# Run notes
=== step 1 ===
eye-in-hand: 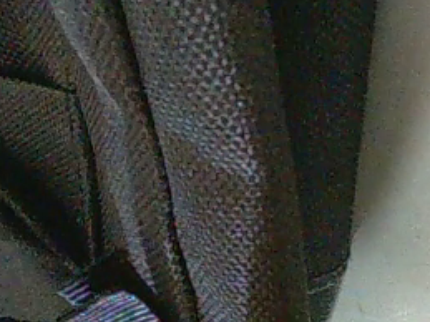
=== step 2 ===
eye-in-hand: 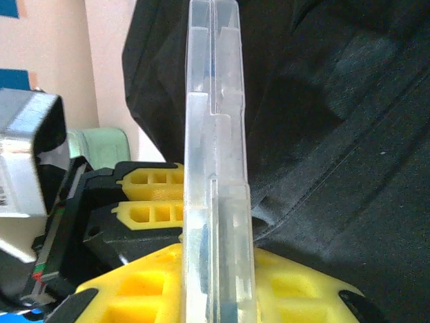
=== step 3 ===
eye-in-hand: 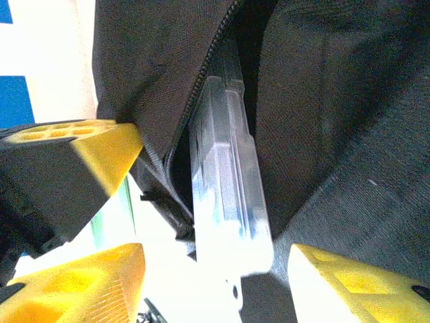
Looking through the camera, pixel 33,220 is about 133 millimetres away.
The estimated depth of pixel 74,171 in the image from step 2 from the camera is 178 millimetres.
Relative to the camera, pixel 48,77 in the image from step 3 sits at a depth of 606 millimetres.
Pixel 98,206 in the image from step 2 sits 162 millimetres from the camera.
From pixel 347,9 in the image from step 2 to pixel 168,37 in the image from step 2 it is 164 millimetres.
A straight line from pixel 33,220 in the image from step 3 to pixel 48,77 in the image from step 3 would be 600 millimetres long.
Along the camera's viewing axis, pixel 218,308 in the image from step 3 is 311 millimetres out.
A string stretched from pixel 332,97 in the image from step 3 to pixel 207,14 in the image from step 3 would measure 57 millimetres.
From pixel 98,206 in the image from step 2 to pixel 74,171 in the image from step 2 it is 34 millimetres.
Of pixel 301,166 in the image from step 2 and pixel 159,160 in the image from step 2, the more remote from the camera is pixel 159,160 in the image from step 2.
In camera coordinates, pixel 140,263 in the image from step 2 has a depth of 77 millimetres.
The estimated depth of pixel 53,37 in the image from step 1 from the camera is 123 millimetres.
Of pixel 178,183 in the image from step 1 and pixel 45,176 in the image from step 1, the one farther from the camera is pixel 45,176 in the image from step 1.
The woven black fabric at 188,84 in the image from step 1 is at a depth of 83 millimetres.
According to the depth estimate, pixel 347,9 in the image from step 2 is 123 millimetres from the camera.
